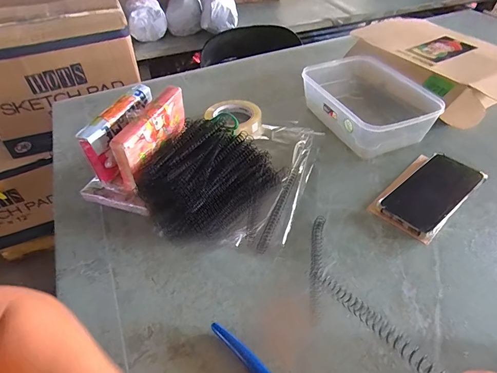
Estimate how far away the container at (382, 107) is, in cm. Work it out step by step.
Edges: (315, 64), (418, 142)
Real span parallel to the image plane ≈ 23.7 cm
Apparent span = sqrt((418 - 315)^2 + (142 - 64)^2) = 129 px
Focal length ≈ 340 px
Depth = focal length * real span / apparent span = 340 * 23.7 / 129 = 62.5 cm
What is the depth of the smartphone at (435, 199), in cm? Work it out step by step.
Edges: (458, 161), (398, 227)
Real span parallel to the image plane ≈ 12.9 cm
Apparent span = sqrt((458 - 398)^2 + (227 - 161)^2) = 89 px
Depth = focal length * real span / apparent span = 340 * 12.9 / 89 = 49.3 cm
